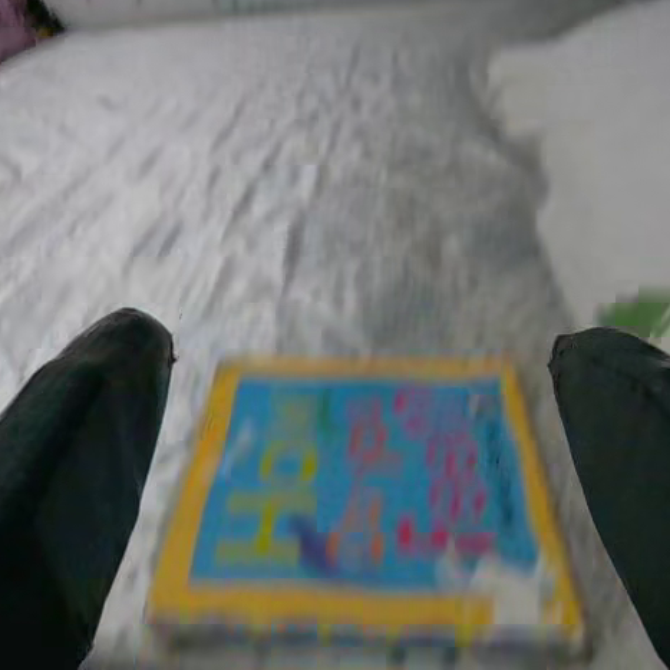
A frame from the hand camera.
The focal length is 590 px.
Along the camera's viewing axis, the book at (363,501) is 30.3 cm out.
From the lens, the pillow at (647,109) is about 34.6 cm away.
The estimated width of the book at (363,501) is 19.2 cm.
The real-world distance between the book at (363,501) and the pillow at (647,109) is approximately 28.1 cm.
